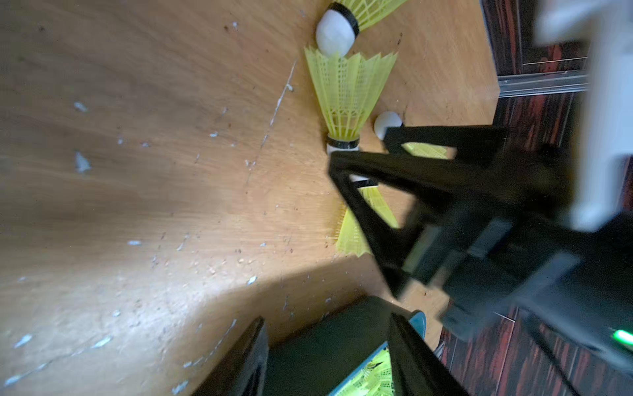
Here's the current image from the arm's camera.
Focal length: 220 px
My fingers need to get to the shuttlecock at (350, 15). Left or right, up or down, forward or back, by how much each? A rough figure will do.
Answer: Move 2 cm right, 12 cm up and 12 cm forward.
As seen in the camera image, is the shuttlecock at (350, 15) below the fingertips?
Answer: No.
